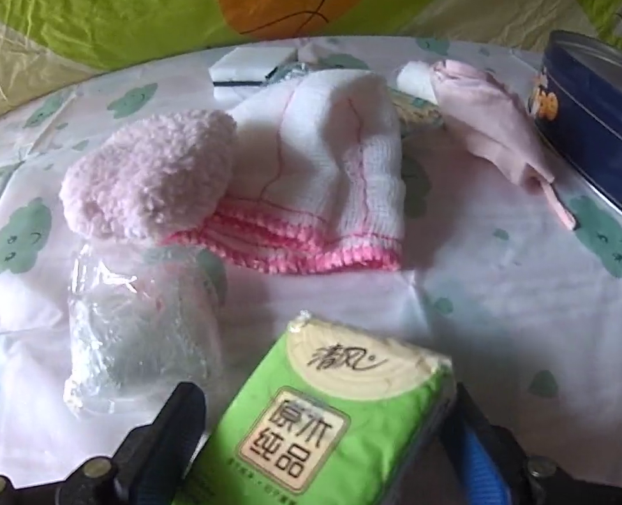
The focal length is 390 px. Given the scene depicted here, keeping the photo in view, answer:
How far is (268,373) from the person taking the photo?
9.5 cm

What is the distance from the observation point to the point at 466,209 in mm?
183

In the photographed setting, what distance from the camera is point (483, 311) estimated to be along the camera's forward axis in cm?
14.2

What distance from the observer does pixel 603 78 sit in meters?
0.16

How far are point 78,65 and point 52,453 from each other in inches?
14.55

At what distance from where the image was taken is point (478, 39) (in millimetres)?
391

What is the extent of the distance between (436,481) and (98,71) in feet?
1.43

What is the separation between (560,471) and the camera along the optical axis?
0.208 feet

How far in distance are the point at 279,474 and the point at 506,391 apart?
8.7 centimetres

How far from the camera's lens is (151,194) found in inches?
4.85

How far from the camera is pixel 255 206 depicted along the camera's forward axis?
0.502ft

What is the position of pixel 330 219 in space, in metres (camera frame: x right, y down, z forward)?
(0.007, -0.013, 0.153)

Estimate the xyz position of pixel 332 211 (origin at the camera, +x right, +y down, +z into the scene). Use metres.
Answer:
(0.008, -0.016, 0.154)

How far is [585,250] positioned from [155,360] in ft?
0.65

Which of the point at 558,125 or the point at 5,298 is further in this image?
the point at 558,125

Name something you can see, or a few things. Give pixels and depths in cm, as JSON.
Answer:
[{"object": "knitted hat", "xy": [323, 171], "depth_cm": 15.9}, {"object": "green tissue pack", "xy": [311, 465], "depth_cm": 7.5}]

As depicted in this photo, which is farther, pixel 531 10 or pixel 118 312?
pixel 531 10
